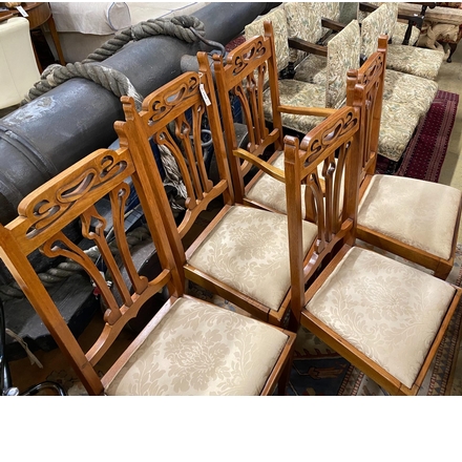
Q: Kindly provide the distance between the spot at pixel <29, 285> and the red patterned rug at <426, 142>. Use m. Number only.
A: 2.18
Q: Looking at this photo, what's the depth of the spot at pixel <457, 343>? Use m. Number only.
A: 1.87
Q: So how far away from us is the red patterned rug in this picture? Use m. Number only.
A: 2.81
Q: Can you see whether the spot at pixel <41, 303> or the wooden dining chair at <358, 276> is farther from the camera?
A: wooden dining chair at <358, 276>
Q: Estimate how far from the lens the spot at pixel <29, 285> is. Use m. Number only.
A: 1.21
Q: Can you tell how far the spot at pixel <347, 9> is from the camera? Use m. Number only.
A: 3.50
